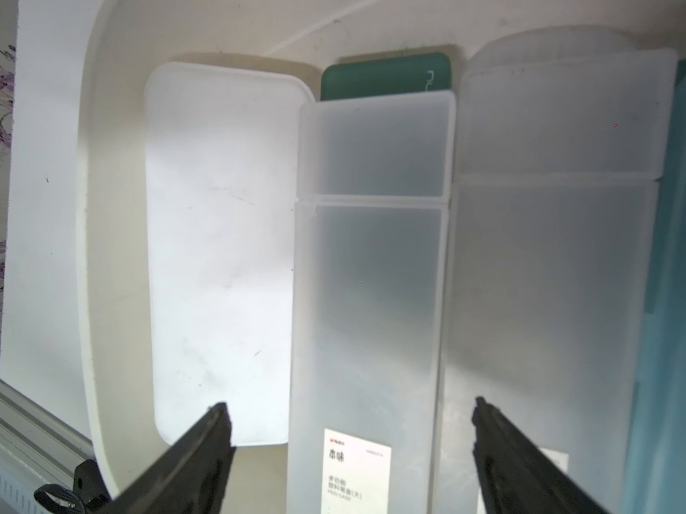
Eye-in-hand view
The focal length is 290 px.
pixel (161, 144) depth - 153 mm
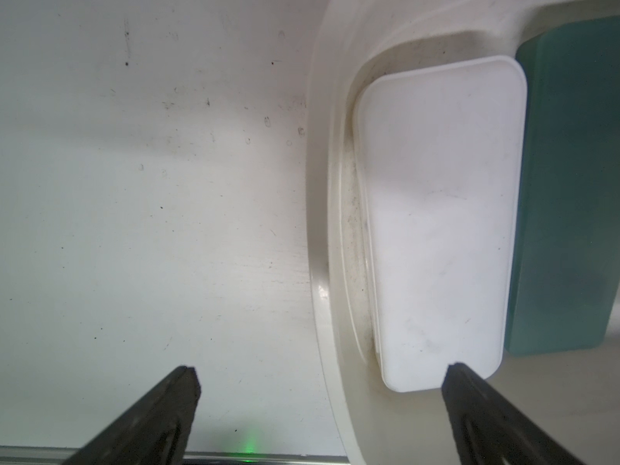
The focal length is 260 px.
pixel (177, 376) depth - 89 mm
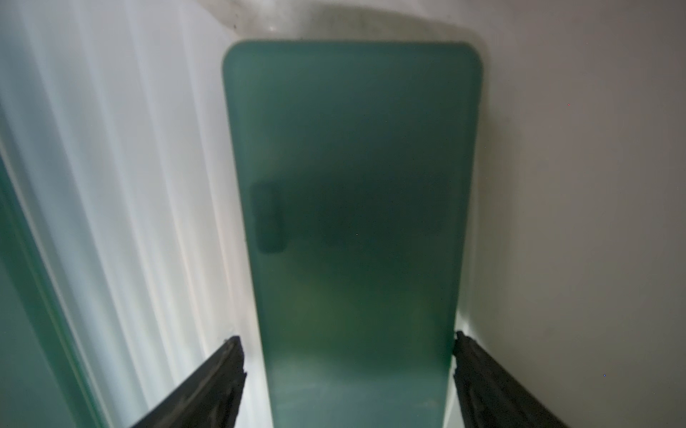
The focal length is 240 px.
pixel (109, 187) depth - 90 mm
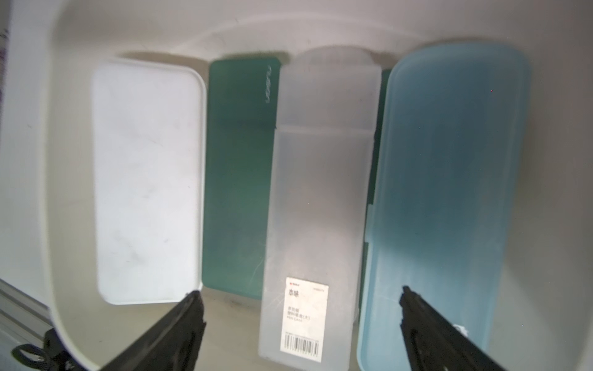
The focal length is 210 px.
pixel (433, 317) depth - 75 mm
